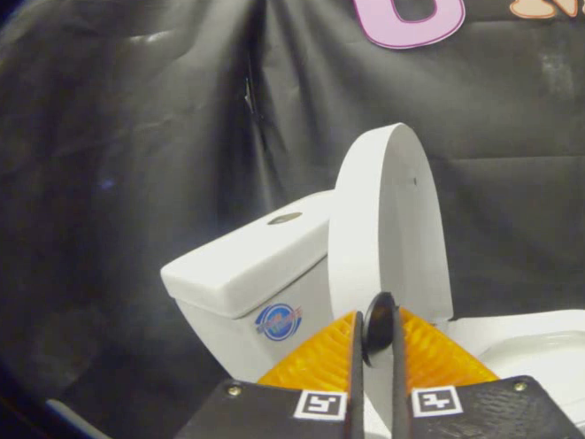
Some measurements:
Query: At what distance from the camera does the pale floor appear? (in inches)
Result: Pale floor not found
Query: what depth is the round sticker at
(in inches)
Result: 3.2 inches
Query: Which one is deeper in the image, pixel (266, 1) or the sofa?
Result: No sofa in view
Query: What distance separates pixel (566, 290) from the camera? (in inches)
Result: 5.9 inches
